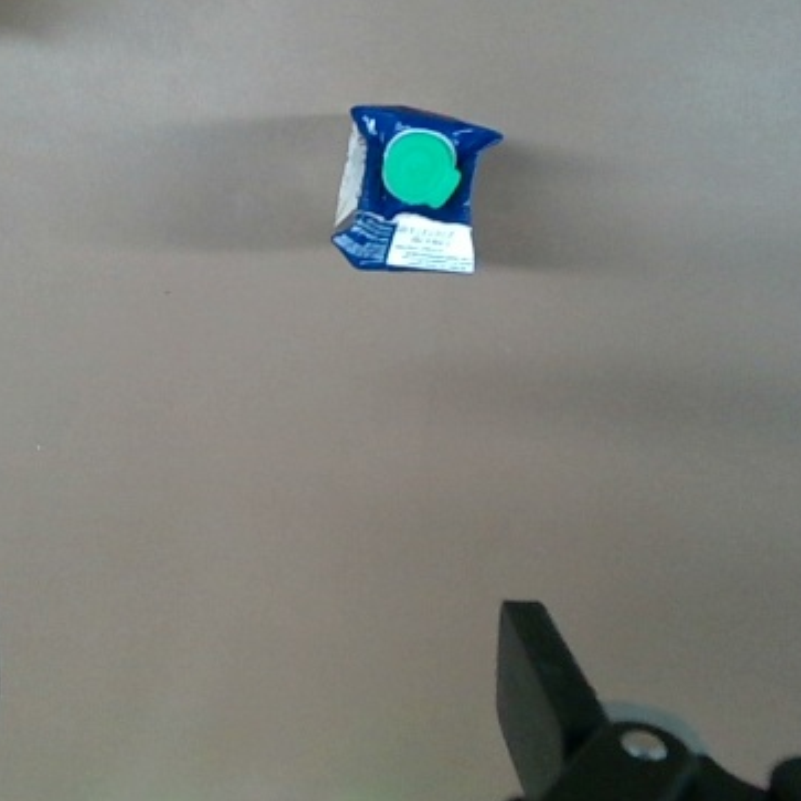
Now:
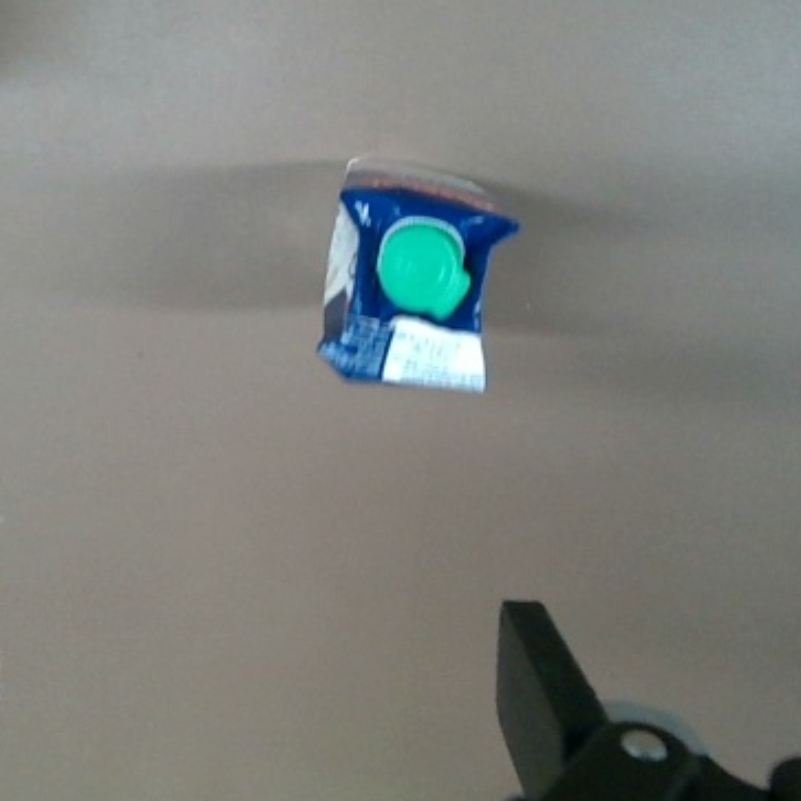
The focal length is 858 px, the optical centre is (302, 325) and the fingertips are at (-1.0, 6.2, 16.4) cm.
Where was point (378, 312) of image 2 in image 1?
[383, 210]
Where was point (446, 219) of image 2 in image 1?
[441, 130]
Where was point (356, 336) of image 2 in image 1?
[365, 227]
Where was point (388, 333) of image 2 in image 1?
[392, 226]
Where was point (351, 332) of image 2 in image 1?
[361, 223]
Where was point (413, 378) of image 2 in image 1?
[413, 262]
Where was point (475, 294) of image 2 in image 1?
[465, 190]
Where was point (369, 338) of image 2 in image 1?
[376, 230]
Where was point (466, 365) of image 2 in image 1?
[458, 250]
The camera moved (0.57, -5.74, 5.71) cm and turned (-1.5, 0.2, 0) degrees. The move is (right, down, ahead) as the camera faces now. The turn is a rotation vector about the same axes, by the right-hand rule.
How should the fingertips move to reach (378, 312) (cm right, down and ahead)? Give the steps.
In image 1: (383, 210)
Lens distortion: small
Corrected for the turn = (383, 210) rotated by (1.5, -0.2, 0) degrees = (380, 187)
Shift in y = 187 − 312 = -125 px
Pixels from centre = 187 − 325 = -138 px
Depth = (focal length × move down − pixels from centre × move ahead) ÷ shift = (858 × (-5.74) − (-138) × 5.71) ÷ (-125) = (-4924.92 − (-787.98)) ÷ (-125) = -4136.94 ÷ (-125) = 33.1 cm
Right of the camera = (x − centre x) × depth ÷ focal length = (378 − 302) × 33.1 ÷ 858 = 2.9 cm
Down from the camera = (y − centre y) × depth ÷ focal length = (312 − 325) × 33.1 ÷ 858 = -0.5 cm
Offset = (right, down, depth) − fingertips = (2.9, -0.5, 33.1) − (-1.0, 6.2, 16.4) = (3.9, -6.7, 16.7) cm
Between the fingers? no
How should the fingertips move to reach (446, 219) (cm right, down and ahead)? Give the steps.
In image 1: (441, 130)
Lens distortion: small
Corrected for the turn = (441, 130) rotated by (1.5, -0.2, 0) degrees = (439, 106)
Shift in y = 106 − 219 = -113 px
Pixels from centre = 106 − 325 = -219 px
Depth = (focal length × move down − pixels from centre × move ahead) ÷ shift = (858 × (-5.74) − (-219) × 5.71) ÷ (-113) = (-4924.92 − (-1250.49)) ÷ (-113) = -3674.43 ÷ (-113) = 32.5 cm
Right of the camera = (x − centre x) × depth ÷ focal length = (446 − 302) × 32.5 ÷ 858 = 5.5 cm
Down from the camera = (y − centre y) × depth ÷ focal length = (219 − 325) × 32.5 ÷ 858 = -4.0 cm
Offset = (right, down, depth) − fingertips = (5.5, -4.0, 32.5) − (-1.0, 6.2, 16.4) = (6.5, -10.2, 16.1) cm
Between the fingers? no
